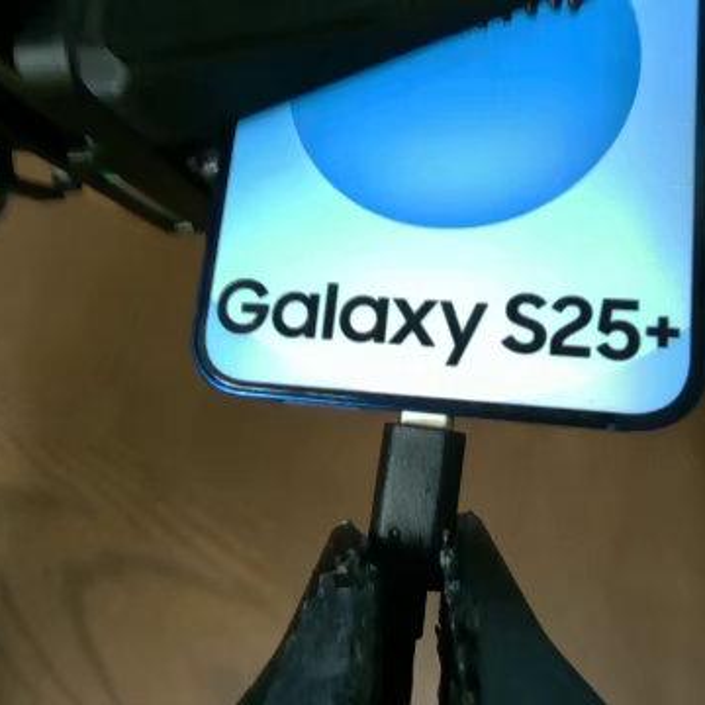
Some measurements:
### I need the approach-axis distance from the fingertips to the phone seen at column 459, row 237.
about 2.2cm

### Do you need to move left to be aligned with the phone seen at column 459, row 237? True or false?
false

